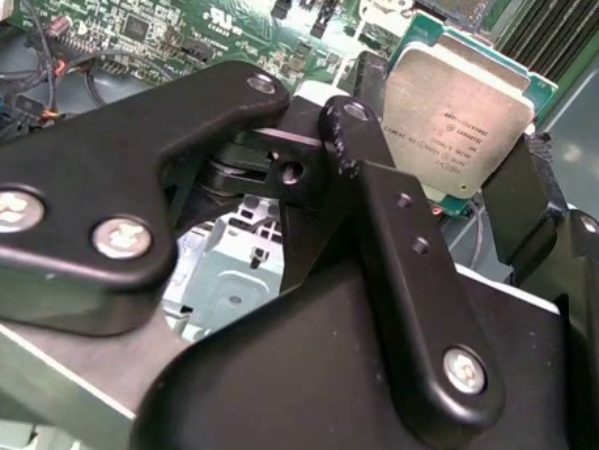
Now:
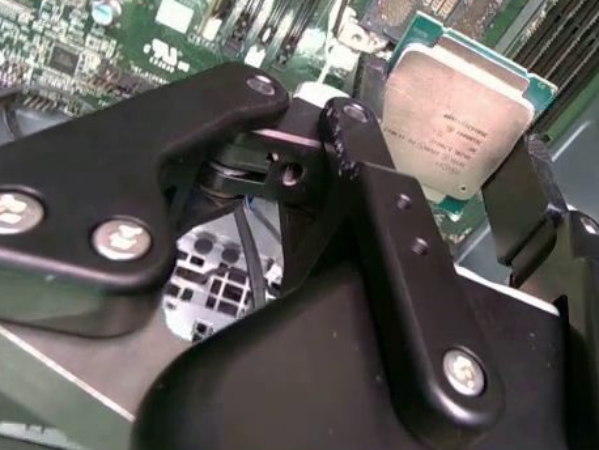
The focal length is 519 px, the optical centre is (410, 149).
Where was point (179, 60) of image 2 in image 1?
[234, 25]
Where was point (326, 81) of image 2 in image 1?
[360, 41]
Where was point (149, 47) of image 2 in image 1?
[208, 14]
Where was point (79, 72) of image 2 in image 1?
[148, 39]
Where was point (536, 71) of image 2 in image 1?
[547, 25]
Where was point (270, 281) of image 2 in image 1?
hidden
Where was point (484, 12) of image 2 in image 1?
out of view
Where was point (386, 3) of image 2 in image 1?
out of view
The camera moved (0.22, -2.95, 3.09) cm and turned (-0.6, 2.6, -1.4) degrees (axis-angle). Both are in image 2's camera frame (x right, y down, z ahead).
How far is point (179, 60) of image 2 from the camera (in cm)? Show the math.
In image 1: (234, 25)
Lens distortion: small
With the camera's turn undone = (234, 25) rotated by (0.6, -2.6, 1.4) degrees = (210, 12)
Parallax in y = 12 - 60 = -48 px
Pixels from centre = 12 - 149 = -137 px
Depth = (focal length · move down - pixels from centre · move ahead) / parallax = (519 · (-2.95) - (-137) · 3.09) / (-48) = (-1531.05 - (-423.33)) / (-48) = -1107.72 / (-48) = 23.1 cm
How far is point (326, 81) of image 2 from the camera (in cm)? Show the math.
In image 1: (360, 41)
Lens distortion: small
With the camera's turn undone = (360, 41) rotated by (0.6, -2.6, 1.4) degrees = (339, 33)
Parallax in y = 33 - 81 = -48 px
Pixels from centre = 33 - 149 = -116 px
Depth = (focal length · move down - pixels from centre · move ahead) / parallax = (519 · (-2.95) - (-116) · 3.09) / (-48) = (-1531.05 - (-358.44)) / (-48) = -1172.61 / (-48) = 24.4 cm
